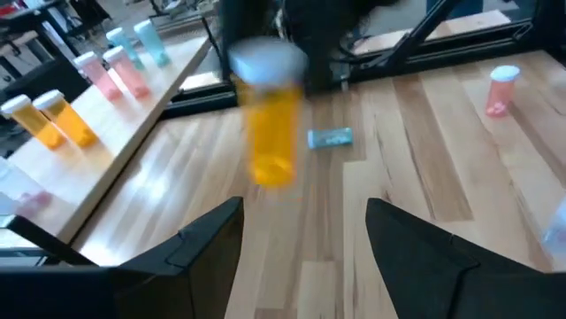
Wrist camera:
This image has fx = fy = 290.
Nearest to the fingers out of the pink bottle located at 115,56 and the pink-red bottle located at 87,62?
the pink bottle
Which way and how far, horizontally and vertically, to line the fingers up with the white cap located at 20,101 (centimeters)? Roughly is fine.
left 31 cm, up 1 cm
Estimate depth: the white cap located at 20,101. [centimeters] Roughly is fine.
32 cm
